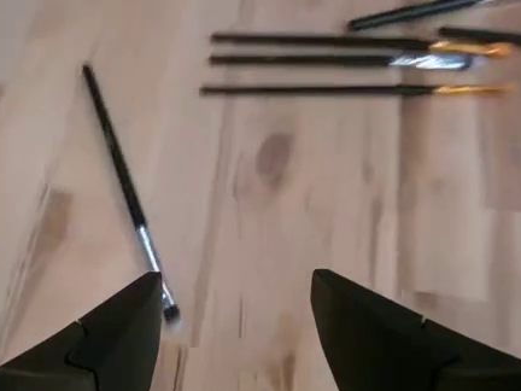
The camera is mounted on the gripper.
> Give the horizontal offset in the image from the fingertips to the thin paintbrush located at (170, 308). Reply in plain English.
The lateral offset of the thin paintbrush located at (170, 308) from the gripper fingertips is 0.028 meters left.
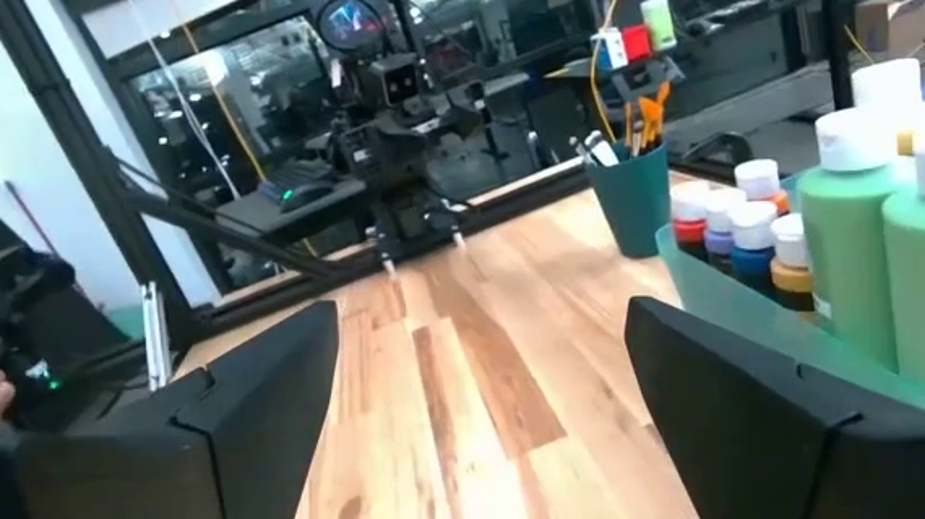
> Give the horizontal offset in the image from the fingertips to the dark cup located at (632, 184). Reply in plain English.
The lateral offset of the dark cup located at (632, 184) from the gripper fingertips is 0.167 meters right.
